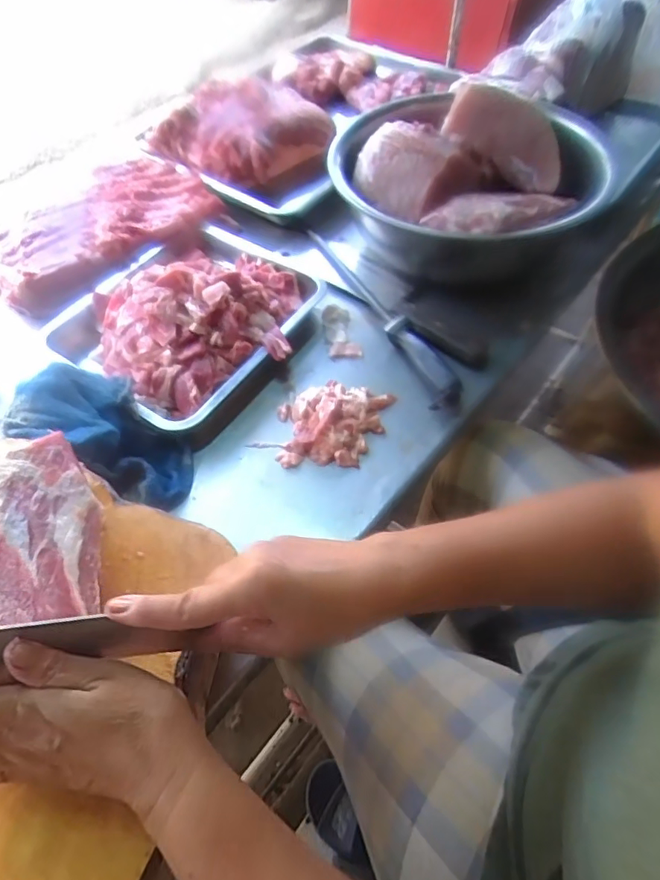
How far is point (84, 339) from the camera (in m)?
0.609
